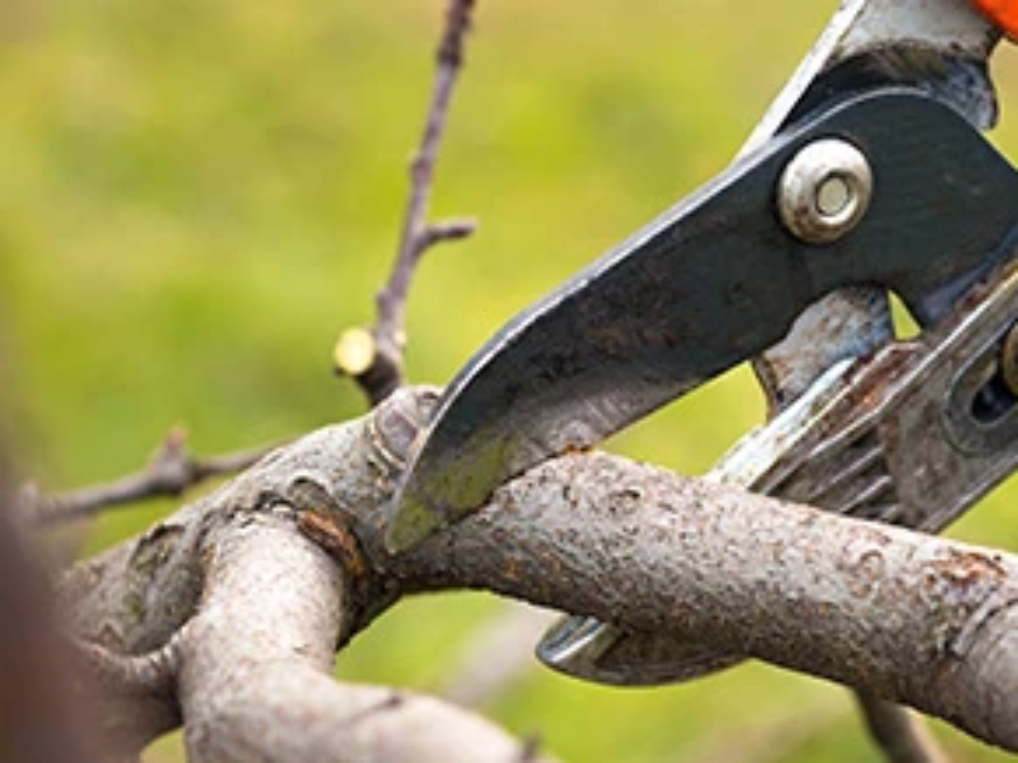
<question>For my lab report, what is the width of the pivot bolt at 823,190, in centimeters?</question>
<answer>Approximately 1.7 centimeters.</answer>
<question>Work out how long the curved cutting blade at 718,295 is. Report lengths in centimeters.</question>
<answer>Approximately 11.0 centimeters.</answer>
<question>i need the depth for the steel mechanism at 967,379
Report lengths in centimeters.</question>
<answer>Approximately 55.3 centimeters.</answer>
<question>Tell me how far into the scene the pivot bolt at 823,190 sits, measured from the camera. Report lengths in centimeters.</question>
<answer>Approximately 52.8 centimeters.</answer>
